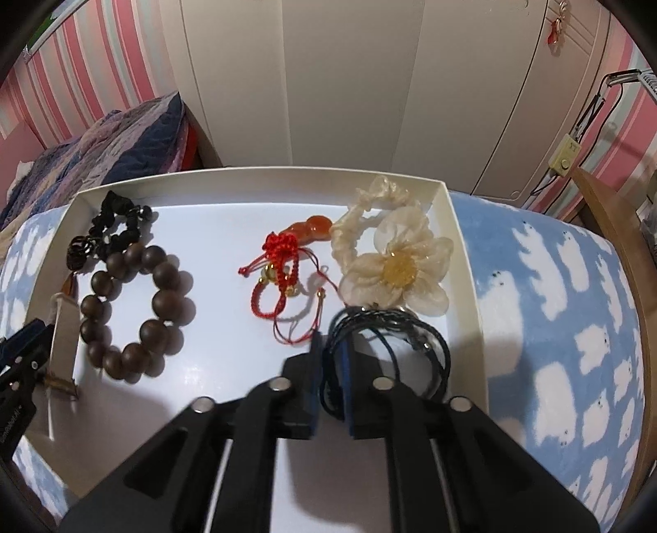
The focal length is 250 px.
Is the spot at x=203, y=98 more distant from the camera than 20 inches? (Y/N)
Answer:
Y
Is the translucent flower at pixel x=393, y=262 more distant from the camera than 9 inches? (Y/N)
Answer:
N
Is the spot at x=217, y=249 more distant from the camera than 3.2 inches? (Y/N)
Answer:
Y
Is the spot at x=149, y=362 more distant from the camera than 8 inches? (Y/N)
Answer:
N
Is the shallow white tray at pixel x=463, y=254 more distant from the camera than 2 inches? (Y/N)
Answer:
Y
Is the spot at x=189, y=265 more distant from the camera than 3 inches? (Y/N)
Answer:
Y
